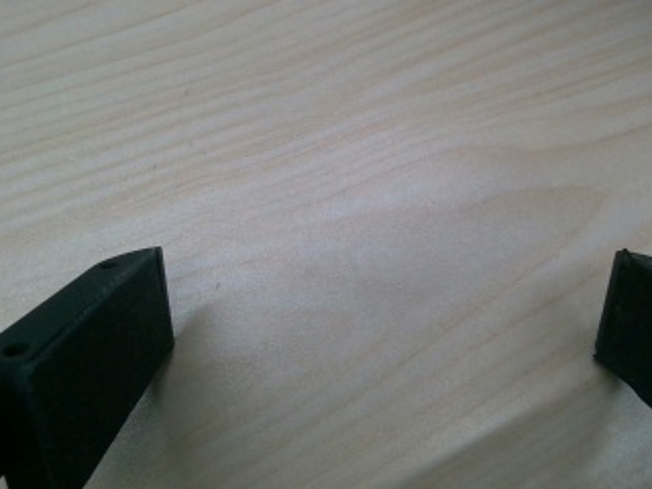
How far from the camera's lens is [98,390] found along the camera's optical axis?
2.58 inches

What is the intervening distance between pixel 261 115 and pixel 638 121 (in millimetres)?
107

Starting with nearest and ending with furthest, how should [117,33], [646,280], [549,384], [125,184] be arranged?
[646,280] < [549,384] < [125,184] < [117,33]

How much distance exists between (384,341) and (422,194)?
0.040 metres

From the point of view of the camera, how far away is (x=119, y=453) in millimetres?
90

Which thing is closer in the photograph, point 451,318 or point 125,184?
point 451,318

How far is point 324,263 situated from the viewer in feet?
0.347

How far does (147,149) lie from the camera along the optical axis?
0.124 m

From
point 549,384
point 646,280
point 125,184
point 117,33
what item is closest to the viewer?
point 646,280

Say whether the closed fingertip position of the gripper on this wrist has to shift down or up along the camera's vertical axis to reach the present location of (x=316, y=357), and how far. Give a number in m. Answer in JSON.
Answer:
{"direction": "down", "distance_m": 0.018}

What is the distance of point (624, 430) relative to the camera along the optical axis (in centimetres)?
8.6

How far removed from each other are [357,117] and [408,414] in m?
0.080

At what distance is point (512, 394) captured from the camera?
0.091 m

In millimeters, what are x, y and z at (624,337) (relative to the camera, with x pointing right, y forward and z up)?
(52, 75, -16)

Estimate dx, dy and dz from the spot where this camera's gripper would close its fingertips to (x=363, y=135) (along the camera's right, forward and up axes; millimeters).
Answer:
(-4, 10, 37)

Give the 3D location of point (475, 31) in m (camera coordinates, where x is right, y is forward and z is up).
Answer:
(0.048, 0.139, 0.068)

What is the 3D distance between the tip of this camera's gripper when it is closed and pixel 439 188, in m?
0.026

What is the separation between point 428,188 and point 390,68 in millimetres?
44

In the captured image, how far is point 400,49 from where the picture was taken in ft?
0.448

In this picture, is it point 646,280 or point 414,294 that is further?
point 414,294

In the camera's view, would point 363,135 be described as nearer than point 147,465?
No

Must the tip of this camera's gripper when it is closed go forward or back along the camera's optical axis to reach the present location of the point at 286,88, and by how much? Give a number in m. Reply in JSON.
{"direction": "forward", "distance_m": 0.019}

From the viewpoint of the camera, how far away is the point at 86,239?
11.2 cm

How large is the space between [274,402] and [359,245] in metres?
0.041

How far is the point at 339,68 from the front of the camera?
5.28 inches

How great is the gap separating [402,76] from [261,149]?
48mm

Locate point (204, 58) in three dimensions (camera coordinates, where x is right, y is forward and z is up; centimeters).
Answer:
(-3.8, 13.9, 5.8)
